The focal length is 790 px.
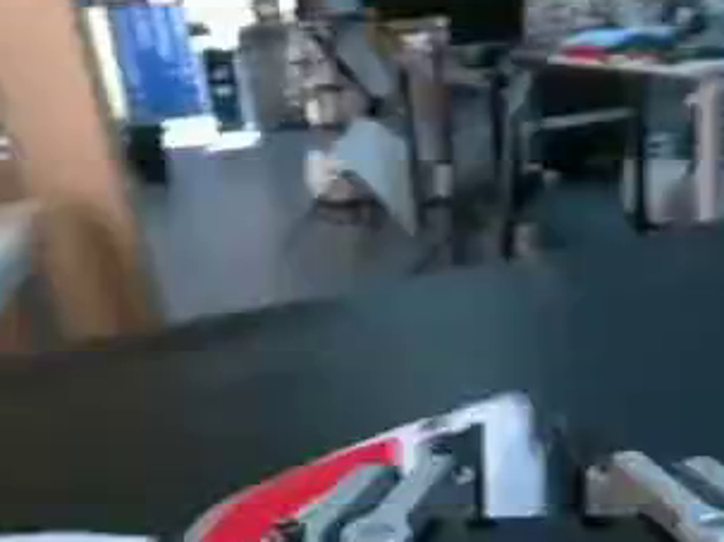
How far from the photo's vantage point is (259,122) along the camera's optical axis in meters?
5.669

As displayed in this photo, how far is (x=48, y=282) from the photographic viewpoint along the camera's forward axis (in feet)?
4.015

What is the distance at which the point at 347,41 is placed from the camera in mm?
4058

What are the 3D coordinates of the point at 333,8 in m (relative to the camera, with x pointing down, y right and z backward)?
(-1.153, -0.113, -3.491)

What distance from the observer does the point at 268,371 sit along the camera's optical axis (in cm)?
54.1

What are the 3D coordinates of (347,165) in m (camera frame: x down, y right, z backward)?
(-0.485, -0.051, -3.678)

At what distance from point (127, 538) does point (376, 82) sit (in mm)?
3911

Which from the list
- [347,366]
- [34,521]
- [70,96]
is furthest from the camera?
[70,96]

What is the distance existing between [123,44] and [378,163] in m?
2.702

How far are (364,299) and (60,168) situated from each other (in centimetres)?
68.6

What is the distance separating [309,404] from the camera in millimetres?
486

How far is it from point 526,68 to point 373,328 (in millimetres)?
1839

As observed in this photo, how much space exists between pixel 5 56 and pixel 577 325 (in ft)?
3.059

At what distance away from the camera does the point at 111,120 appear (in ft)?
3.488

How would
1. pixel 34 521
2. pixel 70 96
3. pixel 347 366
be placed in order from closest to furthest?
1. pixel 34 521
2. pixel 347 366
3. pixel 70 96

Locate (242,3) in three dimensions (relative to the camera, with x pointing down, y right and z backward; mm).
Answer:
(-1840, -795, -5561)

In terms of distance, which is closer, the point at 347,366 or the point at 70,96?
the point at 347,366

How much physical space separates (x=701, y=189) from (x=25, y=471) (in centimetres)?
176.4

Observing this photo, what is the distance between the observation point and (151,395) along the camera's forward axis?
54.0cm

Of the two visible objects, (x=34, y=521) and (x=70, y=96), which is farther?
(x=70, y=96)

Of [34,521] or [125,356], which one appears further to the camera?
[125,356]

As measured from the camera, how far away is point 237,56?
18.270 feet

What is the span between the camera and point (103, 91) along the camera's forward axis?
3.439 feet
